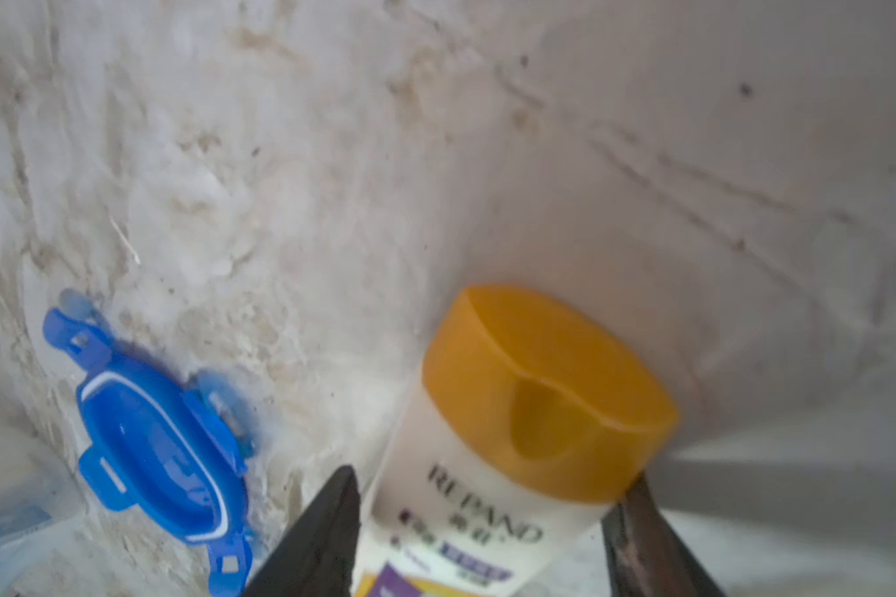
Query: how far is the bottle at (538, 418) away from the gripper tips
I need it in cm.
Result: 3.6
